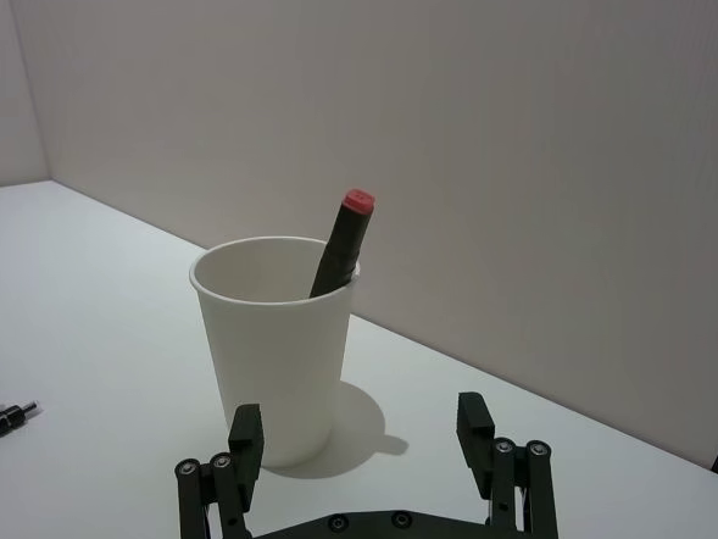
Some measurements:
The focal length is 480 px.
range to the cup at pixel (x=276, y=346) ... 22.5 cm.
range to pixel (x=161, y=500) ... 24.4 cm.
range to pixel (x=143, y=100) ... 54.8 cm.
